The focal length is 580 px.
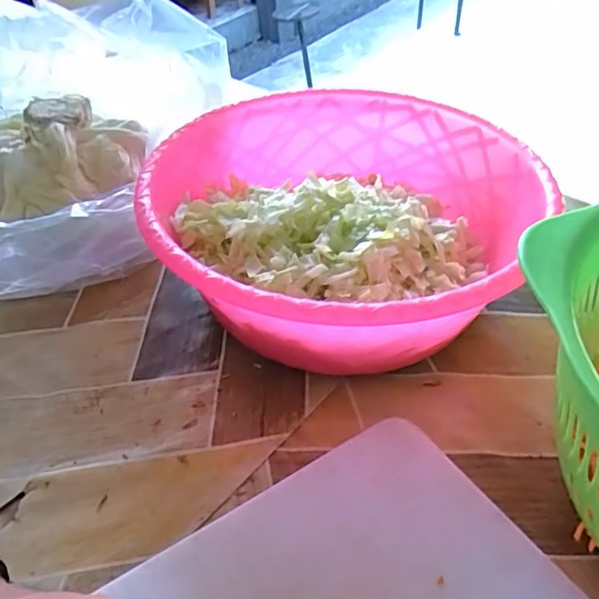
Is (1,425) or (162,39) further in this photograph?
(162,39)

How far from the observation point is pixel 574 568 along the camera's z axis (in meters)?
0.26

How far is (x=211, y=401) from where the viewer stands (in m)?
0.33

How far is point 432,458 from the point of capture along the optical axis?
0.29 meters

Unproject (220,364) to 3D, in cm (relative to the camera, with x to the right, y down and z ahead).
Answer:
(-4.7, 3.9, 35.0)

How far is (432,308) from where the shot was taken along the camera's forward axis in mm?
260

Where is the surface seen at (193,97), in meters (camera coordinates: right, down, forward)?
(-0.079, -0.150, 0.429)

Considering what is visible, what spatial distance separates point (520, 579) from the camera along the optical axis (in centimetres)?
25.2

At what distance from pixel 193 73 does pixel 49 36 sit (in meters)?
0.10

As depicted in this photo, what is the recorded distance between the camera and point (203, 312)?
38.6cm

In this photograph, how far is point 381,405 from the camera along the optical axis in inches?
12.82

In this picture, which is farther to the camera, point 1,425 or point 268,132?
point 268,132

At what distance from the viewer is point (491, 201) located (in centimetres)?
39.2

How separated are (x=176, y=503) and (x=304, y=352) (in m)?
0.10

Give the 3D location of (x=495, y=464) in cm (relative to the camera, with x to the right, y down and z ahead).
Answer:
(10.2, 8.6, 30.2)

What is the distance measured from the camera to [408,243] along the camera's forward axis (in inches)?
13.77

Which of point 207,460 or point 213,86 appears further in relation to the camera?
point 213,86

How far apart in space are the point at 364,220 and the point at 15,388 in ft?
0.74

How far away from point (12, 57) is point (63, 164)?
3.98 inches

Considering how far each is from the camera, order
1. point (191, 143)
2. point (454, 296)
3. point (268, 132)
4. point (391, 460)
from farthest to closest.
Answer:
point (268, 132), point (191, 143), point (391, 460), point (454, 296)

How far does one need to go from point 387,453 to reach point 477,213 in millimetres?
192

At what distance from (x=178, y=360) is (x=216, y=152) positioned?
0.15 metres

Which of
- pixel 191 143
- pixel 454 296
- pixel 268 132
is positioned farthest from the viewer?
pixel 268 132
